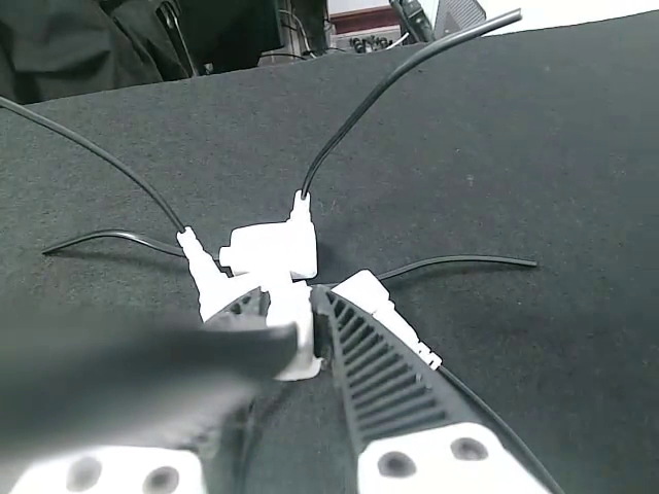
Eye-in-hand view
Operator: I'd like the distance from the camera to the spot at pixel column 312, row 407. Report lengths in cm.
Robot: 22.7 cm
Operator: distance camera the spot at pixel column 69, row 57
Report lengths in cm.
Robot: 48.0 cm
Operator: Can you tell if the spot at pixel column 499, row 300 is more than 20 cm away from the camera?
Robot: yes
Operator: Compare the depth of the spot at pixel column 154, row 32 and the spot at pixel column 347, row 397. Which is farther?
Robot: the spot at pixel column 154, row 32
Operator: please estimate depth for the spot at pixel column 471, row 388
Report lengths in cm.
Robot: 22.4 cm
Operator: Between the spot at pixel column 287, row 240 and the spot at pixel column 471, row 388, how far is it in cm?
Robot: 11.9 cm
Operator: I need to know if the spot at pixel column 287, row 240 is closer than 50 cm to the camera.
Robot: yes
